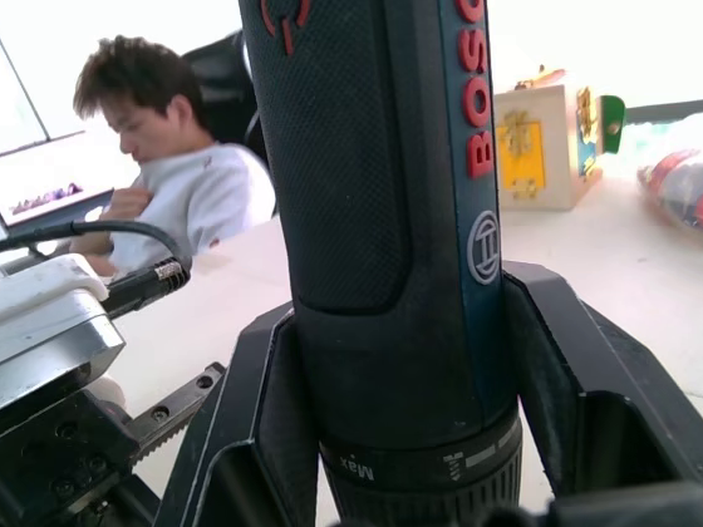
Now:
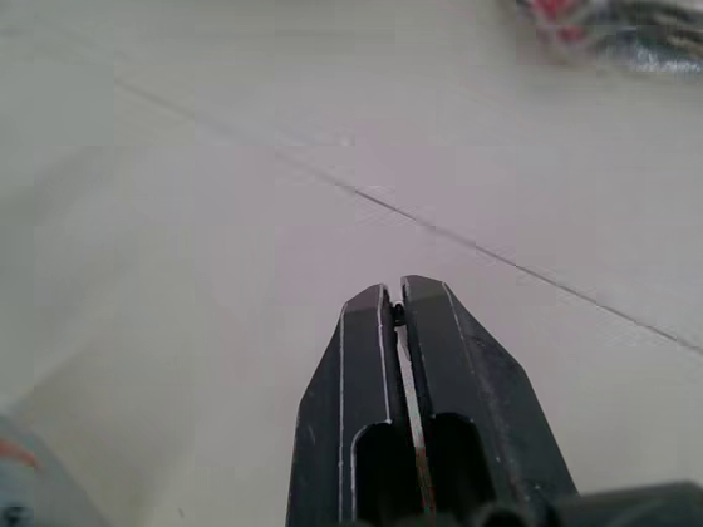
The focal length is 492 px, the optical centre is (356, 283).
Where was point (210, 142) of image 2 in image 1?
hidden
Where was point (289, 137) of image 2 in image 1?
hidden
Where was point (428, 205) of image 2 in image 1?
hidden
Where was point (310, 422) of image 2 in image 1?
on the gripper
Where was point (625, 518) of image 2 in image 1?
on the gripper
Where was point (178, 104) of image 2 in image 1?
hidden
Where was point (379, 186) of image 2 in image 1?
hidden
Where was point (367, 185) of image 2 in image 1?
hidden
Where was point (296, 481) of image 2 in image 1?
on the gripper
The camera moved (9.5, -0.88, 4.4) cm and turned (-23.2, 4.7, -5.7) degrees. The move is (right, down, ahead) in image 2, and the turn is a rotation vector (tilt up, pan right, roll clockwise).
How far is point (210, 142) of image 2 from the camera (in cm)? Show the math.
Same point in image 1: hidden, so can't triangulate
Depth by eye: about 29.8 cm
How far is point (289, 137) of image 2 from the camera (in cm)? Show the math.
Same point in image 1: hidden, so can't triangulate
Depth by eye: about 30.0 cm
